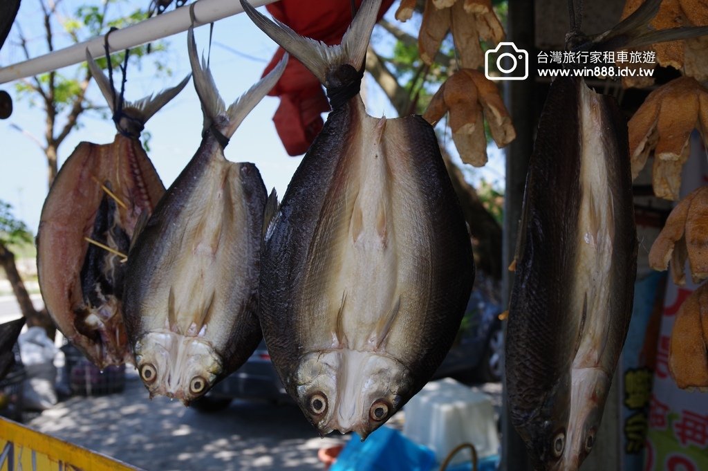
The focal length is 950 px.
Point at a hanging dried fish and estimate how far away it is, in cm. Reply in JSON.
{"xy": [201, 259], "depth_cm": 108.2}
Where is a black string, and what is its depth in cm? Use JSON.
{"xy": [110, 65], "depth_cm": 118.1}
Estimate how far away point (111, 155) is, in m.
1.214
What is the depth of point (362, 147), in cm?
99.4
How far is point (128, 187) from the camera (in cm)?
119.9
